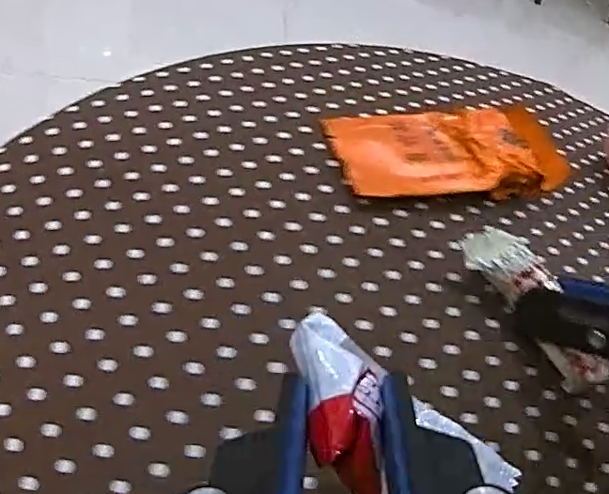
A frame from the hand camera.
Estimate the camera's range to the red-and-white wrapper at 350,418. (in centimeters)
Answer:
11.0 cm
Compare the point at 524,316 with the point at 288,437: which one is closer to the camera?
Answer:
The point at 288,437
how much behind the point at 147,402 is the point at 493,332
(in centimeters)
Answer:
4.6 cm
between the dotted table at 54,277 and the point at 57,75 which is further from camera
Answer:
The point at 57,75
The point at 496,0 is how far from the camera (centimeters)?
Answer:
247.5 cm
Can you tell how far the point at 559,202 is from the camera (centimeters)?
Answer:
25.6 cm
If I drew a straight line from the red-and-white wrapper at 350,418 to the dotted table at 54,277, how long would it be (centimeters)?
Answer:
10.8 cm
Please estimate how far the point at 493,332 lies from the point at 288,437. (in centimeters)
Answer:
12.3 cm
